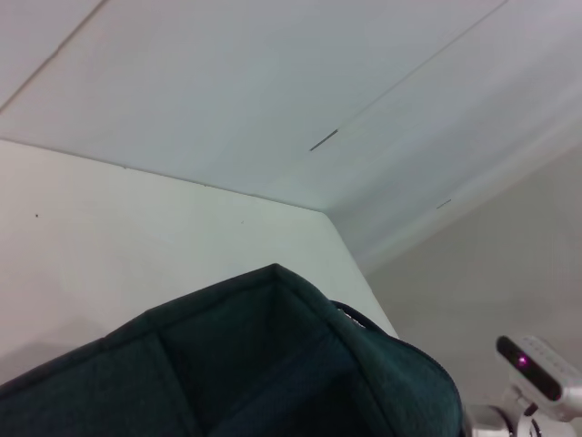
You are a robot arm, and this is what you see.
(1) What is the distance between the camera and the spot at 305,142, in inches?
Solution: About 26.2 inches from the camera.
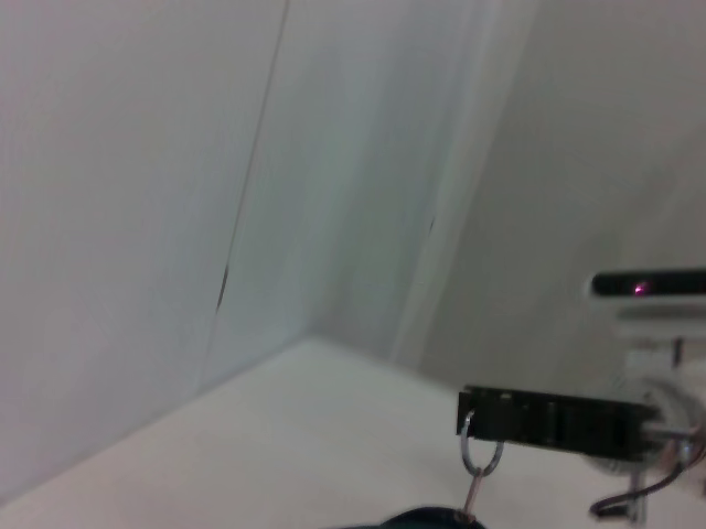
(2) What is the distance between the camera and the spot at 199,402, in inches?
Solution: About 26.8 inches from the camera.
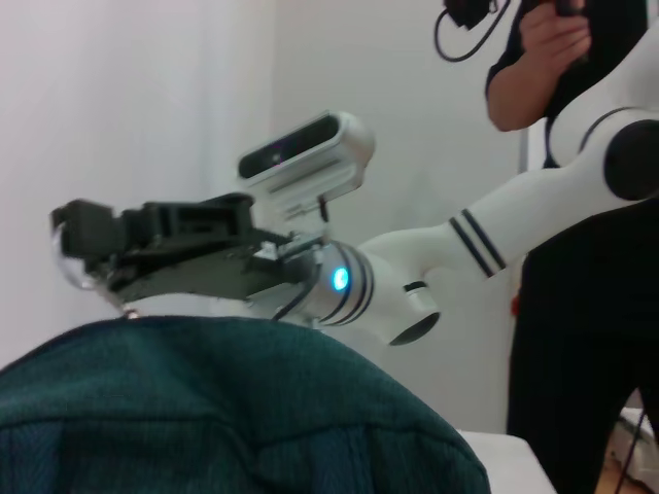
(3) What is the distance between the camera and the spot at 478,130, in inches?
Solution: About 57.3 inches from the camera.
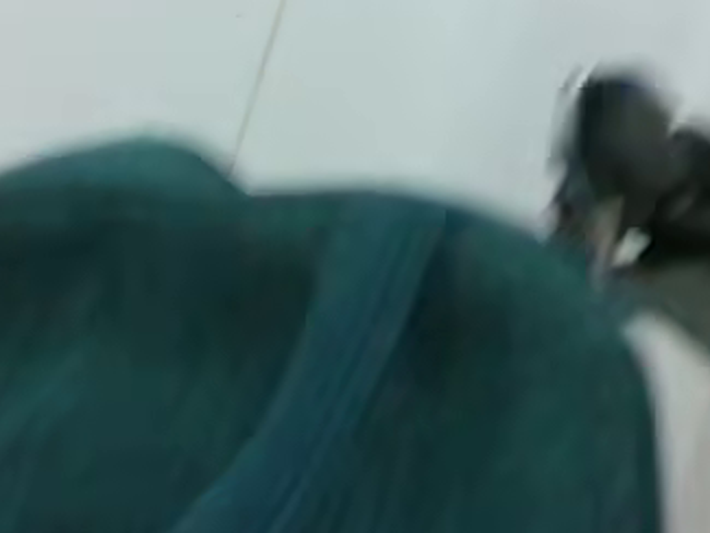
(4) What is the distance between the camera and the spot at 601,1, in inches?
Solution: About 38.6 inches from the camera.
